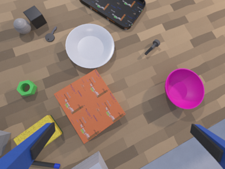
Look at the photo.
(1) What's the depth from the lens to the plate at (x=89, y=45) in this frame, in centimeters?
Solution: 40.8 centimeters.
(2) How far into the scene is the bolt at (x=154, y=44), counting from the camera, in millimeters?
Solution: 420 millimeters.
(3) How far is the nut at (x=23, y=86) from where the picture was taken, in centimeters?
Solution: 35.8 centimeters.
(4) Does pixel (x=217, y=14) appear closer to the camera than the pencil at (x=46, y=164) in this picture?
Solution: No.
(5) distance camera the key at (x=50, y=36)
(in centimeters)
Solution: 40.2 centimeters.
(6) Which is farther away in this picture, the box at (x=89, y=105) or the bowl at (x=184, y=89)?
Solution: The bowl.
